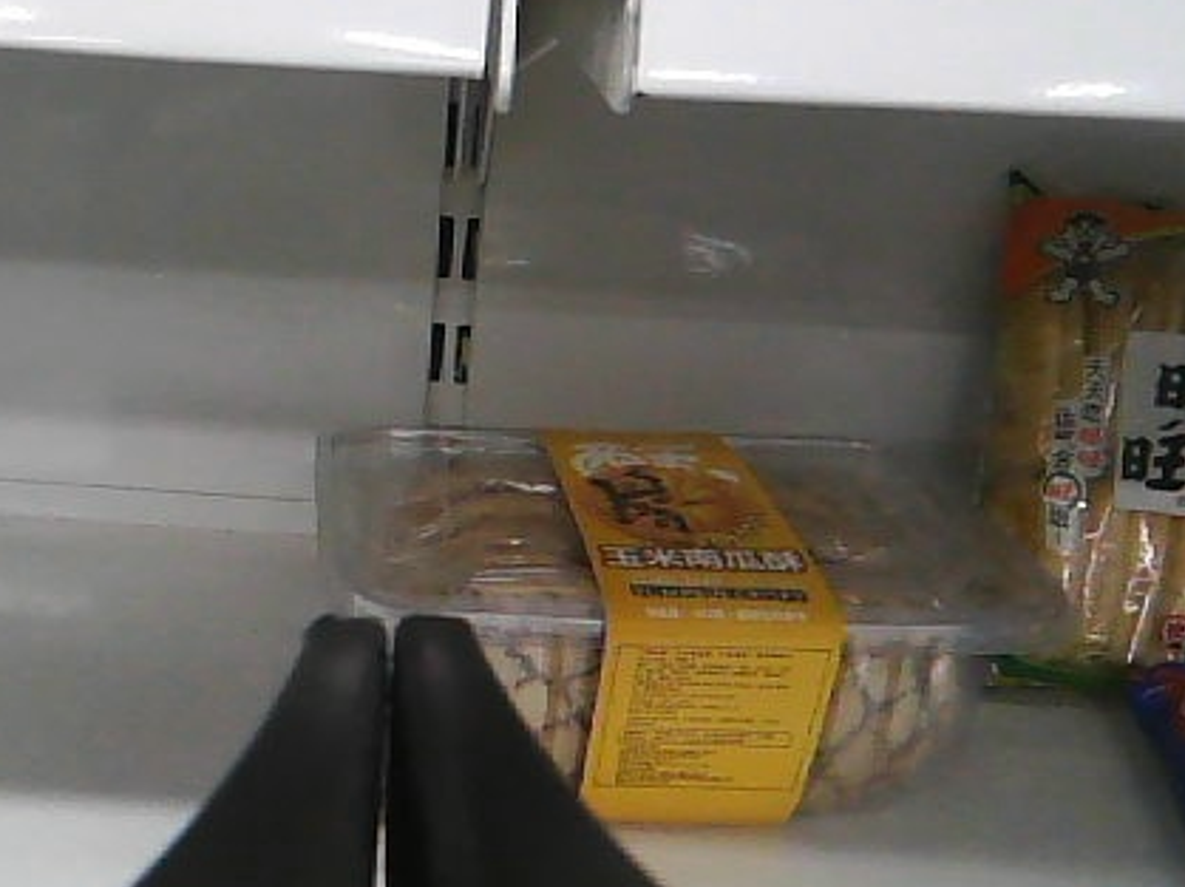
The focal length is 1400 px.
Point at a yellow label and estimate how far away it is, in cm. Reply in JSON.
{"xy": [724, 613], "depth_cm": 42.4}
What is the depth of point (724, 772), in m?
0.45
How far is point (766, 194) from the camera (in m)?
0.60
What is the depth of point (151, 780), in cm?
48.5
